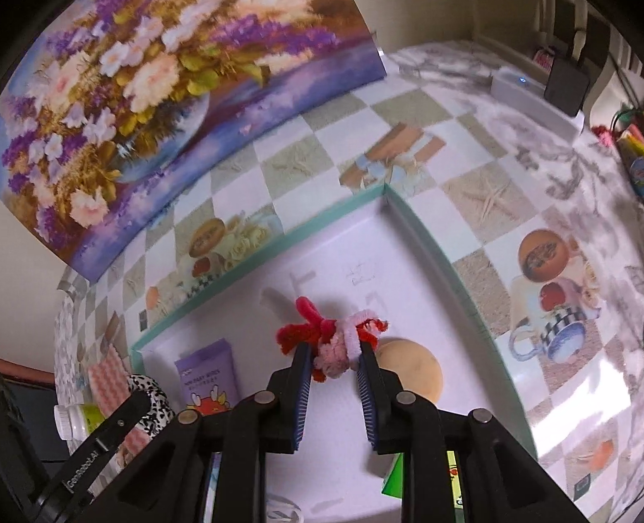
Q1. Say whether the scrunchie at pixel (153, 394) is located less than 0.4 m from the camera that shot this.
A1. yes

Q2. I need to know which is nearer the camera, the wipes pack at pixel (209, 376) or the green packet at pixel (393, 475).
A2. the green packet

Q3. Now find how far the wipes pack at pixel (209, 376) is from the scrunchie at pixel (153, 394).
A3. 0.06 m

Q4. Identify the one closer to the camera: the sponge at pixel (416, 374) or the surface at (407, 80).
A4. the sponge at pixel (416, 374)

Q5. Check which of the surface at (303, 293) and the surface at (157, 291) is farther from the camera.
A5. the surface at (157, 291)

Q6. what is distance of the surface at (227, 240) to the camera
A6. 0.24 m

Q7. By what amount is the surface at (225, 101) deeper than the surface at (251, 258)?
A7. 0.05 m

